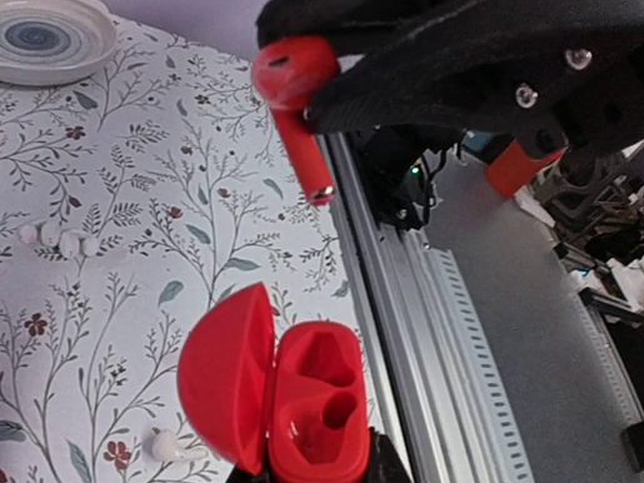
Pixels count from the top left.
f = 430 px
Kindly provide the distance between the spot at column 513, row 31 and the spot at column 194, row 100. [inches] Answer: 16.4 inches.
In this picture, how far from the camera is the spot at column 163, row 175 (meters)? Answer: 0.337 meters.
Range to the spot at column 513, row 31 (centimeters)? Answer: 6.5 centimeters.
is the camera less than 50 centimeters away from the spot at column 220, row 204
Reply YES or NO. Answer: YES.
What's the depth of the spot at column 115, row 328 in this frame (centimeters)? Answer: 23.6 centimeters.
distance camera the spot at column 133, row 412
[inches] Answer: 8.3 inches.
